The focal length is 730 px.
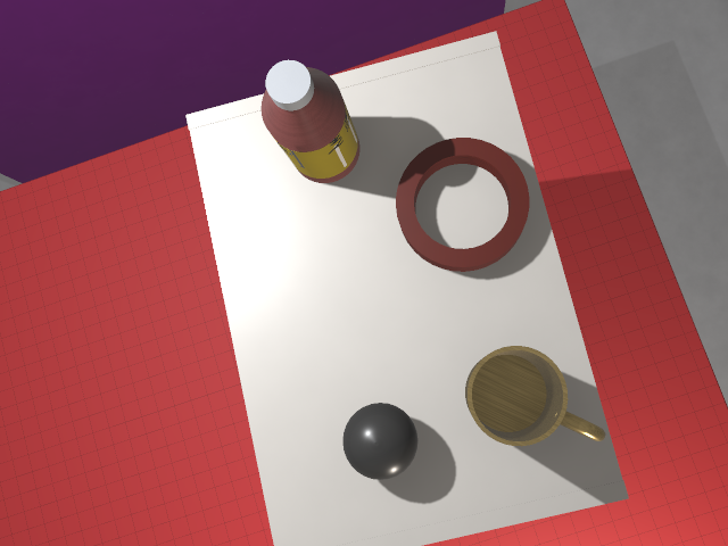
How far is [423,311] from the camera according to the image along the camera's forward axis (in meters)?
0.59

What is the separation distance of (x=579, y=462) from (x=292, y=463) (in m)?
0.23

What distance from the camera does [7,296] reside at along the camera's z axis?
47.58 inches

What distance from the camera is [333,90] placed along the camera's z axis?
51.5 cm

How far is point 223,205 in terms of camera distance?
62.5 centimetres

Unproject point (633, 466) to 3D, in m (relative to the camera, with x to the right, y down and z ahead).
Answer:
(0.390, 0.281, 1.054)

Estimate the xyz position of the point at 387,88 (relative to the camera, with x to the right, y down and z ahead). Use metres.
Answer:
(0.020, -0.157, 0.623)

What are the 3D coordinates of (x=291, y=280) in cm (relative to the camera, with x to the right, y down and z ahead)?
(-6.0, 0.6, 60.9)

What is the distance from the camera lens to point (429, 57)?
2.040 feet

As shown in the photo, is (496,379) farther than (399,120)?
No

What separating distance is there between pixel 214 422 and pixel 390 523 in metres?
0.62

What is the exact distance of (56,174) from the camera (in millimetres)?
1229

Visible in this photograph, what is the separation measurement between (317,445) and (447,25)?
126.8 cm

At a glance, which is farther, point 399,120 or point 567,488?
point 399,120

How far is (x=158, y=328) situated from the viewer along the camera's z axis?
117.0cm

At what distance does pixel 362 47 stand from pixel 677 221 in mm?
881

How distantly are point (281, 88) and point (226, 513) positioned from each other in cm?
81.4

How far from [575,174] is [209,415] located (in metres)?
0.68

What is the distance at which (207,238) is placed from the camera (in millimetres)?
1182

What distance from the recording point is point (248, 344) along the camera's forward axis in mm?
605
